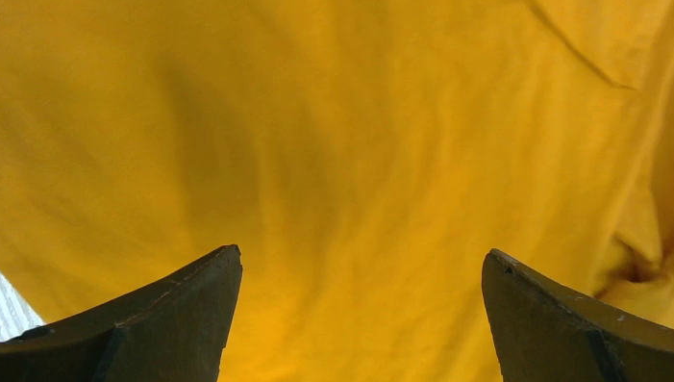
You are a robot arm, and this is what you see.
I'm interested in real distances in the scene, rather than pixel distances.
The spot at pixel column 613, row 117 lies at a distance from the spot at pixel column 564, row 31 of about 7.0 cm.
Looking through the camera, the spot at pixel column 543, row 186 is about 23.2 cm away.
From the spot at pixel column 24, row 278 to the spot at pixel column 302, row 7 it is 14.2 cm.
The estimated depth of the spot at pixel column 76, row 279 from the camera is 15.8 cm.
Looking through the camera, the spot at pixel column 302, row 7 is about 16.0 cm away.
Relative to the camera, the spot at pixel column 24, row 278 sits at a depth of 15.2 cm.
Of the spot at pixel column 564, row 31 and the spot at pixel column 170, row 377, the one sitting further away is the spot at pixel column 564, row 31.
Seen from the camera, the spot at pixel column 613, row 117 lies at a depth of 23.7 cm.
